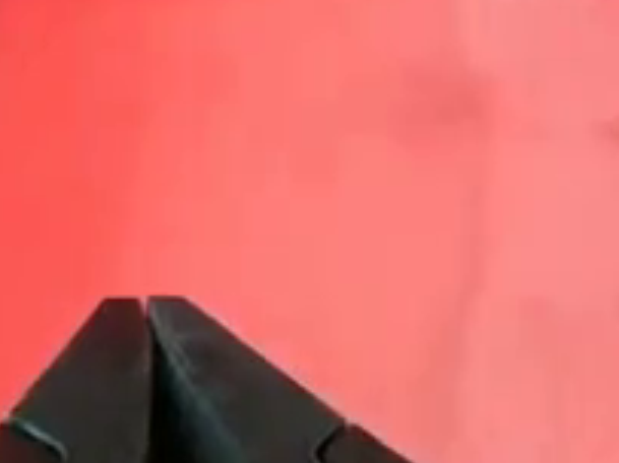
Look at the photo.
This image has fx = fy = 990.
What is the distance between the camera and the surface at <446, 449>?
384 mm
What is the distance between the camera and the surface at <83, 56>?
530 mm
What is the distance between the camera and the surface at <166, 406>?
86 mm
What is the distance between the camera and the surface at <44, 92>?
533 mm
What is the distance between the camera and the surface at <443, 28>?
435 mm
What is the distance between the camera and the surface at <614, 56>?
399 mm
